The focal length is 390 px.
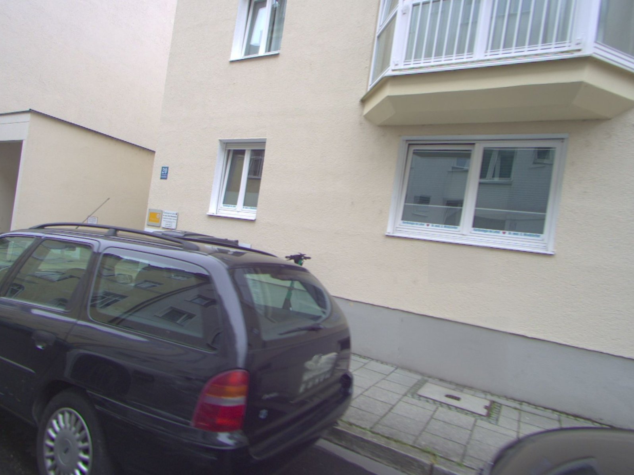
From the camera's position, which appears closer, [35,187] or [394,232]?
[394,232]

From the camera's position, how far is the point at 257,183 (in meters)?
10.6

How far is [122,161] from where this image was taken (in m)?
12.9

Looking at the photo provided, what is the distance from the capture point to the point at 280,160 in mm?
6508

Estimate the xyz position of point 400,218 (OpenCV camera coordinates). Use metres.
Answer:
(1.19, -0.26, 5.70)

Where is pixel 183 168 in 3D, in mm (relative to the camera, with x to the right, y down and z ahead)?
(-2626, -1312, 7580)

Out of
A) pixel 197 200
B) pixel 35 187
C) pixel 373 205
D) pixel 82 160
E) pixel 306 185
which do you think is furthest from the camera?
pixel 82 160

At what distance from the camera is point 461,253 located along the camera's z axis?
16.7ft

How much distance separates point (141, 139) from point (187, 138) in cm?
1333

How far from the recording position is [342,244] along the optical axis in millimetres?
5850

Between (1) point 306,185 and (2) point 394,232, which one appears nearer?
(2) point 394,232

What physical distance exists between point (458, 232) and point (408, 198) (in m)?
0.84

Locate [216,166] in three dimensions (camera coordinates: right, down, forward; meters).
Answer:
(-1.85, -1.26, 7.16)

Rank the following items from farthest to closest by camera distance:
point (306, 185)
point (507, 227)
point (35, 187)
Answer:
point (35, 187), point (306, 185), point (507, 227)

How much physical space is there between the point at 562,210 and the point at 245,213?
15.5 feet

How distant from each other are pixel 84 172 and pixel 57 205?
1297 millimetres

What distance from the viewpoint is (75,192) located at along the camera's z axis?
38.4 feet

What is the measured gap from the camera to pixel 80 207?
11.9 metres

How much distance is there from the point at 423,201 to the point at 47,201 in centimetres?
1087

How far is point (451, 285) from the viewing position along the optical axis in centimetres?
511

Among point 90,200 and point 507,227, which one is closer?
point 507,227

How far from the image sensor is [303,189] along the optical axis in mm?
6245

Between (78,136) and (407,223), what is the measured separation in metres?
10.9
